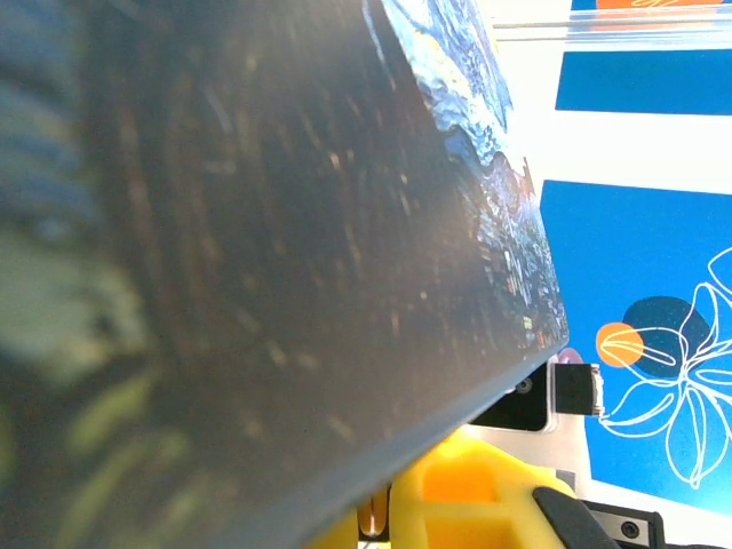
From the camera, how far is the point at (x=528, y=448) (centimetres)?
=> 20.4
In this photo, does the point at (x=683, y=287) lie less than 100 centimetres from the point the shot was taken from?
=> Yes.
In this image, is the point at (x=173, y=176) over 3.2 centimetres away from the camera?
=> Yes.
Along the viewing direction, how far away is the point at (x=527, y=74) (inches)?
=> 28.4
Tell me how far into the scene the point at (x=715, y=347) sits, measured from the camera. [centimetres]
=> 59.3
